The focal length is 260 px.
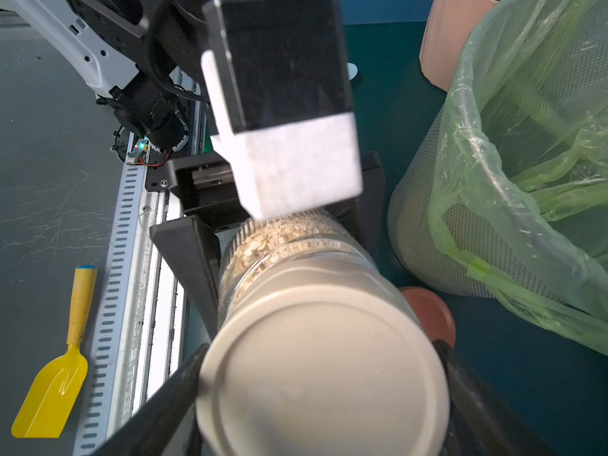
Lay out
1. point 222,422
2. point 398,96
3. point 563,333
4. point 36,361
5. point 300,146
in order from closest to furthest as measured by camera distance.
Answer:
1. point 300,146
2. point 222,422
3. point 563,333
4. point 36,361
5. point 398,96

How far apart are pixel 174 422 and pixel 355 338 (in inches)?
2.14

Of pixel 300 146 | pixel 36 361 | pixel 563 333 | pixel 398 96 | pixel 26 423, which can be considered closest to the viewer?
pixel 300 146

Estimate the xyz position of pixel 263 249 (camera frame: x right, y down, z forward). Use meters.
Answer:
(-0.015, 0.007, 0.096)

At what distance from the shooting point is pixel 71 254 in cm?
43.7

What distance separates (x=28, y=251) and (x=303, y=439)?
0.57m

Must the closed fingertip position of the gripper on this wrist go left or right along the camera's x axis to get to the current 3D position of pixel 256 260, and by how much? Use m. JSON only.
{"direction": "left", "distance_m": 0.021}

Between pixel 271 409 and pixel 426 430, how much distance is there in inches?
1.83

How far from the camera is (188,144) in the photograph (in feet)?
1.58

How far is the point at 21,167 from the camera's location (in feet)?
1.57

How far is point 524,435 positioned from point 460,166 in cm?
15.4

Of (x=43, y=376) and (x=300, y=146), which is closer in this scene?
(x=300, y=146)

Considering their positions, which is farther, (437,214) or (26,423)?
(26,423)

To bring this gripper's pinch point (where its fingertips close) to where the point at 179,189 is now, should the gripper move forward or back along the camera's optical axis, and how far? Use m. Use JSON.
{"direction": "forward", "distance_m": 0.032}

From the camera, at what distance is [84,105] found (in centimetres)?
51.3

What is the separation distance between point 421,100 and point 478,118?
40.6 cm

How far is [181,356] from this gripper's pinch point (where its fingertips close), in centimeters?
38.0

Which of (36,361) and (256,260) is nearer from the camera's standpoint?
(256,260)

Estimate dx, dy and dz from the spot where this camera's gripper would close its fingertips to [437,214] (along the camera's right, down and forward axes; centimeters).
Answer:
(10.9, -5.6, 11.5)

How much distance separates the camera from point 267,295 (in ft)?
0.23

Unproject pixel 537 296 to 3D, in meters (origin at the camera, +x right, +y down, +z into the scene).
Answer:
(0.187, 0.051, 0.200)

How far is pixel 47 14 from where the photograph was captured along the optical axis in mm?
260

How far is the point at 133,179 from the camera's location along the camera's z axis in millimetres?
468

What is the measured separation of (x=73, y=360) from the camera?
388 millimetres

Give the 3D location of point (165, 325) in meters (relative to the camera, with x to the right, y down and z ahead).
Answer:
(-0.210, 0.138, 0.408)

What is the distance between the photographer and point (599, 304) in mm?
149

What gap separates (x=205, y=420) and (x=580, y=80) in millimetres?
414
